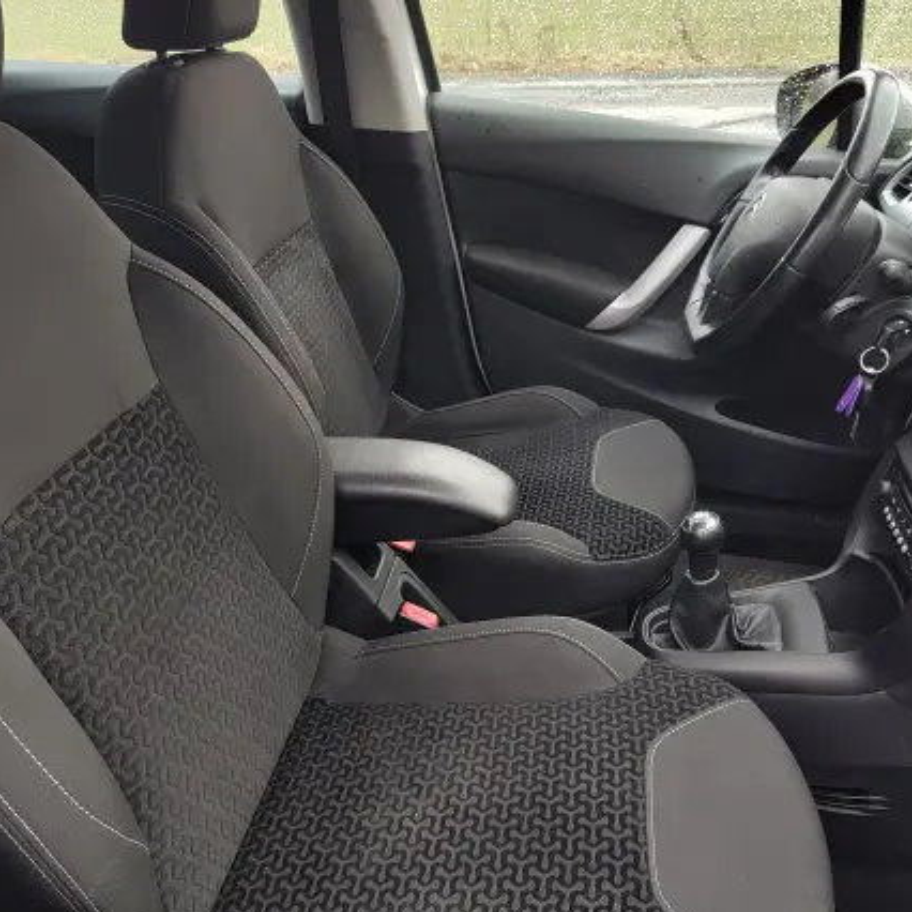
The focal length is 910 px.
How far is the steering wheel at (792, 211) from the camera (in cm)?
115.3
